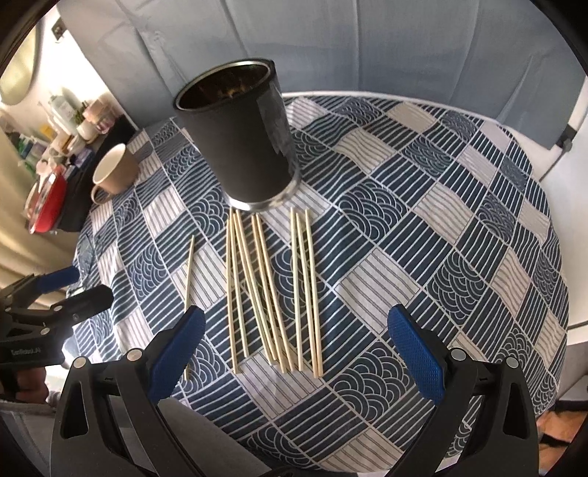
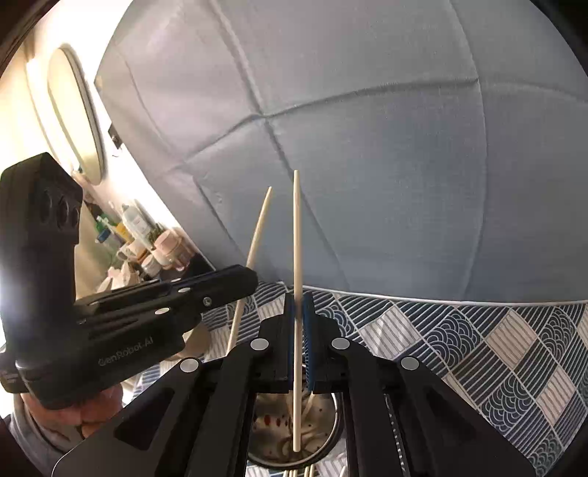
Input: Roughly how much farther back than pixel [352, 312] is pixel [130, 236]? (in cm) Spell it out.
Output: Twenty-eight centimetres.
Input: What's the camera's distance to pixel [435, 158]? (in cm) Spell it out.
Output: Sixteen centimetres.
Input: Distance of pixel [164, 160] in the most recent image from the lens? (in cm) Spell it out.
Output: Thirty-four centimetres.
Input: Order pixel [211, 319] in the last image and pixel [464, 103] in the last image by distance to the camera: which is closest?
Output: Pixel [464, 103] in the last image.
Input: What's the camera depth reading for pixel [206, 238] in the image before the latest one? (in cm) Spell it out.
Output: Twenty-nine centimetres.
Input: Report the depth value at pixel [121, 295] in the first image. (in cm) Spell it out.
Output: Twenty-seven centimetres.
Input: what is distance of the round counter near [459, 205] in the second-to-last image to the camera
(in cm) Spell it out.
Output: Twenty-five centimetres.
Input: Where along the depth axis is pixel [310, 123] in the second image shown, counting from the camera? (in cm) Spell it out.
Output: Nineteen centimetres.
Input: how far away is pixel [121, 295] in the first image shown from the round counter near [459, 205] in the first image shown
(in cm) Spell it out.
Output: Fifty-two centimetres.
